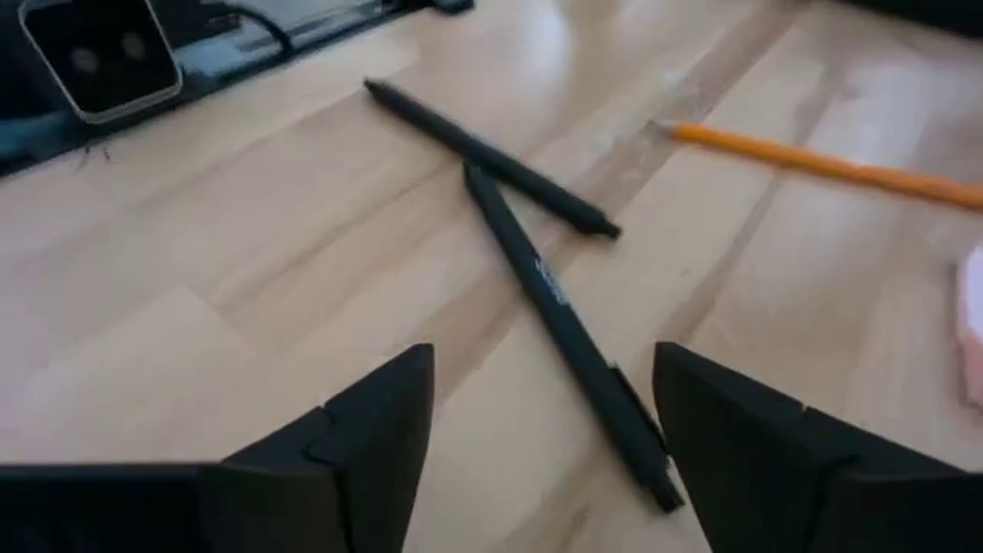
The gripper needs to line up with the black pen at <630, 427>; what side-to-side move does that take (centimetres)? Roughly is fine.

3 cm to the right, roughly.

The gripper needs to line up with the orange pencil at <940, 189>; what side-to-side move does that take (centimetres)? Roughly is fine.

19 cm to the right, roughly.

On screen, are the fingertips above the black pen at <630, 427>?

Yes.

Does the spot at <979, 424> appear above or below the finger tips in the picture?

In the picture, the spot at <979, 424> is below the finger tips.

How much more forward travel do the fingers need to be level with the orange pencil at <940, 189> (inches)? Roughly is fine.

The orange pencil at <940, 189> is 5 in ahead.

